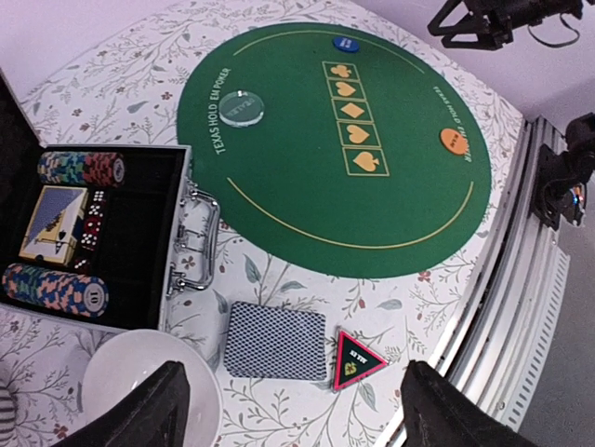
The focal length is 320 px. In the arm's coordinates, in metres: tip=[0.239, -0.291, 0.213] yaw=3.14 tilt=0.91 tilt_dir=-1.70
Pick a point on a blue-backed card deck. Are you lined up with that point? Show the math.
Blue-backed card deck: pixel (273, 344)
Going straight down, the gripper lands at: (263, 369)
Error right in the picture ≈ 0.009 m
Error up in the picture ≈ 0.023 m
Picture right, in the arm's axes = (cos(yaw), sin(yaw)) = (cos(3.14), sin(3.14)) = (-1.000, 0.002)
Picture up, in the arm's axes = (-sin(yaw), cos(yaw)) = (-0.002, -1.000)
Move = error right × picture right + error up × picture up = 0.009 × (-1.000, 0.002) + 0.023 × (-0.002, -1.000) = (-0.009, -0.023) m
New position = tip + move = (0.239, -0.291) + (-0.009, -0.023) = (0.230, -0.314) m
Distance to move = √((-0.009)² + (-0.023)²) = 0.025 m
Lined up (within 0.02 m)? 0.025 ≥ 0.02, so no
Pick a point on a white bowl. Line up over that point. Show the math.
White bowl: pixel (133, 354)
Going straight down, the gripper lands at: (263, 369)
Error right in the picture ≈ -0.111 m
Error up in the picture ≈ 0.004 m
Picture right, in the arm's axes = (cos(yaw), sin(yaw)) = (cos(3.14), sin(3.14)) = (-1.000, 0.002)
Picture up, in the arm's axes = (-sin(yaw), cos(yaw)) = (-0.002, -1.000)
Move = error right × picture right + error up × picture up = -0.111 × (-1.000, 0.002) + 0.004 × (-0.002, -1.000) = (0.111, -0.004) m
New position = tip + move = (0.239, -0.291) + (0.111, -0.004) = (0.350, -0.295) m
Distance to move = √(0.111² + (-0.004)²) = 0.111 m
Already lined up (within 0.02 m)? 0.111 ≥ 0.02, so no
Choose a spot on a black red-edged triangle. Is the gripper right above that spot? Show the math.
Black red-edged triangle: pixel (358, 362)
Going straight down, the gripper lands at: (263, 369)
Error right in the picture ≈ 0.093 m
Error up in the picture ≈ 0.004 m
Picture right, in the arm's axes = (cos(yaw), sin(yaw)) = (cos(3.14), sin(3.14)) = (-1.000, 0.002)
Picture up, in the arm's axes = (-sin(yaw), cos(yaw)) = (-0.002, -1.000)
Move = error right × picture right + error up × picture up = 0.093 × (-1.000, 0.002) + 0.004 × (-0.002, -1.000) = (-0.093, -0.004) m
New position = tip + move = (0.239, -0.291) + (-0.093, -0.004) = (0.146, -0.295) m
Distance to move = √((-0.093)² + (-0.004)²) = 0.093 m
Lined up (within 0.02 m)? 0.093 ≥ 0.02, so no
